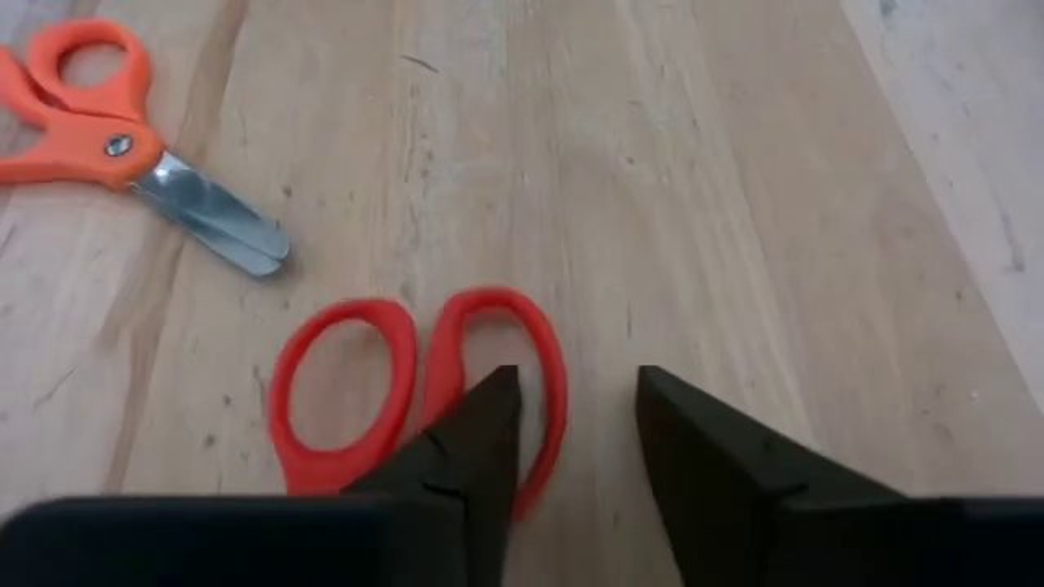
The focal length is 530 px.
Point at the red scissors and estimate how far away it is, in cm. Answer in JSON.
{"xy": [320, 472], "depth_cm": 8.9}
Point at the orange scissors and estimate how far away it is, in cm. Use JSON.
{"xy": [100, 145], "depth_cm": 11.9}
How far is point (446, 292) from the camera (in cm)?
11.5
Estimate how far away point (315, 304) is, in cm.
11.3
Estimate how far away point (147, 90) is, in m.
0.135
